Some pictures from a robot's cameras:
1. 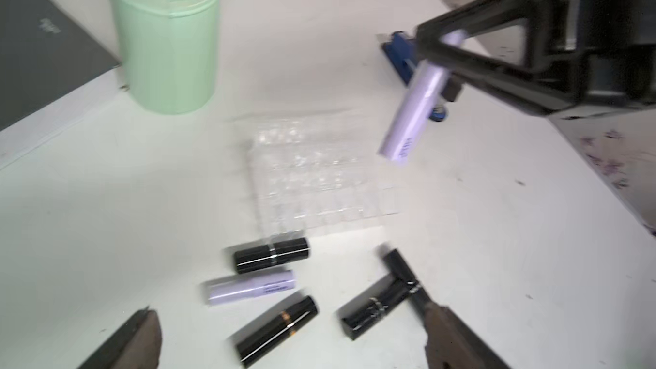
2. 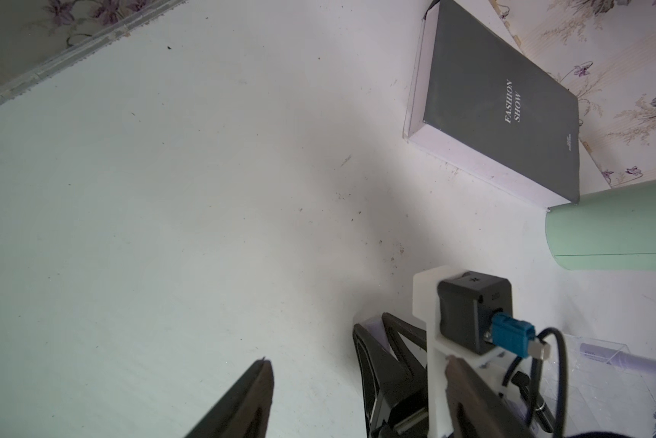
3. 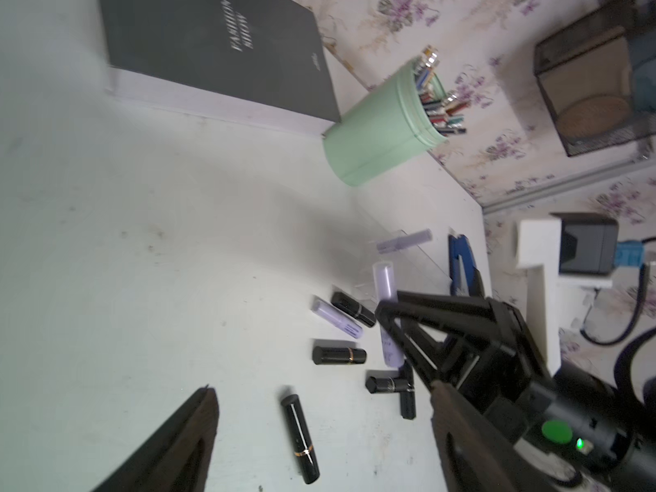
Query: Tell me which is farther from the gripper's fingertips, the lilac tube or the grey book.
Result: the grey book
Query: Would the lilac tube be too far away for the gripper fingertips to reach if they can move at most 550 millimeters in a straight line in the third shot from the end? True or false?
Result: false
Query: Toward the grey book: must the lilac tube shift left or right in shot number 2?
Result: left
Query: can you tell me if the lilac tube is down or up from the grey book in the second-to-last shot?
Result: down
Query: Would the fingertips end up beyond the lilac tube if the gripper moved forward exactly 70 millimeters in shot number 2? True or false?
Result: false
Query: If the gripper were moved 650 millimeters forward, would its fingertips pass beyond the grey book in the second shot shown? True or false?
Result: true
